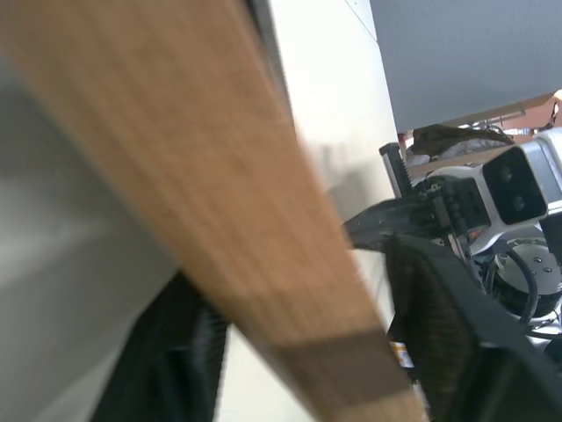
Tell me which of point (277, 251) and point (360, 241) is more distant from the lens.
point (360, 241)
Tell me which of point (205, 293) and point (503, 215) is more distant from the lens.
point (503, 215)
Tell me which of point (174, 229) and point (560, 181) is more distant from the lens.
point (560, 181)
